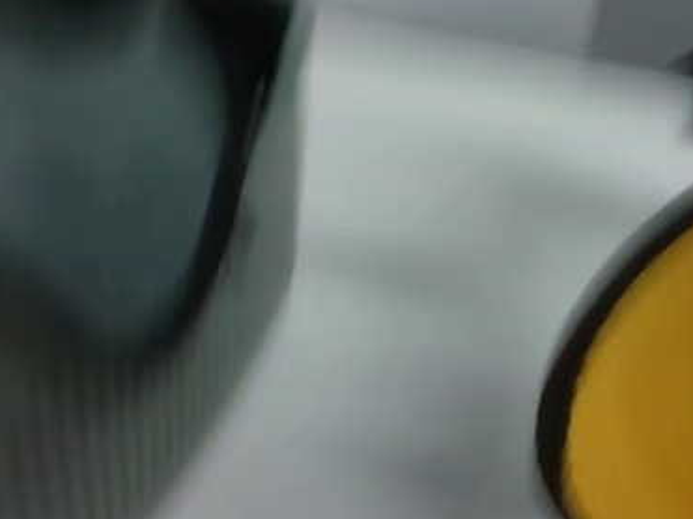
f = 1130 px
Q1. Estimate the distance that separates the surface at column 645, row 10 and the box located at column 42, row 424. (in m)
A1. 0.676 meters.

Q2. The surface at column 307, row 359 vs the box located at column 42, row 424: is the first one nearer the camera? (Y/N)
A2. N.

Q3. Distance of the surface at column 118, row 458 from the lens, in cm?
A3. 40.2 centimeters.

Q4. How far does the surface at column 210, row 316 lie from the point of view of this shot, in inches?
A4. 17.5 inches.

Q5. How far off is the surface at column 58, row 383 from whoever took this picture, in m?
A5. 0.340 meters.

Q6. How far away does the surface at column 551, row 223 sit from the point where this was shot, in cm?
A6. 67.5 centimeters.

